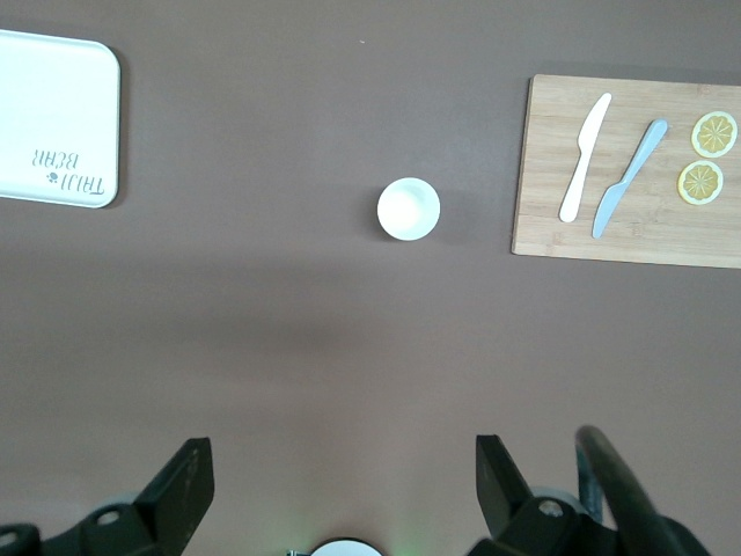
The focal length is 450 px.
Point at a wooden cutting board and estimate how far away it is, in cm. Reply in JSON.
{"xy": [660, 226], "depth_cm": 61.4}
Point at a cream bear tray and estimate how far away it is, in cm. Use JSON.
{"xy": [56, 115], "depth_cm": 61.6}
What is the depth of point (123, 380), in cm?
68.4
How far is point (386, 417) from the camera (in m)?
0.68
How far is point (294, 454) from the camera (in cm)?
69.7
